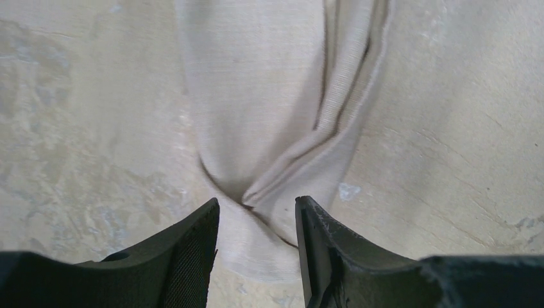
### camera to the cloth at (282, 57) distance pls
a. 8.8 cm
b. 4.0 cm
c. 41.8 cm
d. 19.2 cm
d

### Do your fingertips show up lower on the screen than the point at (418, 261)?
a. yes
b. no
b

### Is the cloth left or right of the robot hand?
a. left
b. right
b

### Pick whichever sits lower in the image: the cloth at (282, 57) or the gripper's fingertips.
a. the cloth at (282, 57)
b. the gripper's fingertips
b

